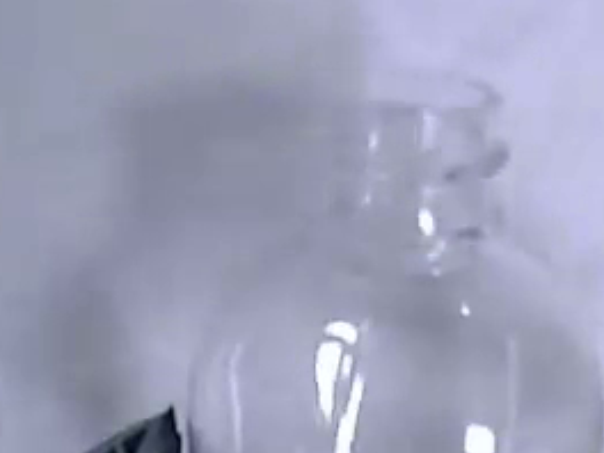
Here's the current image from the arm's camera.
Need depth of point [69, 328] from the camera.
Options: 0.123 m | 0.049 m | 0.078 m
0.123 m
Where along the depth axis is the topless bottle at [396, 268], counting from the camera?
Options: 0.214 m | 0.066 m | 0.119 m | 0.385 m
0.119 m
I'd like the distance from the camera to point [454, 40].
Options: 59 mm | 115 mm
115 mm
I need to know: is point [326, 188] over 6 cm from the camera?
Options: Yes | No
Yes
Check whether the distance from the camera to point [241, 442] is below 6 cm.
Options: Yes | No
No
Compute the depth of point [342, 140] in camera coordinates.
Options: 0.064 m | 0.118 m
0.118 m
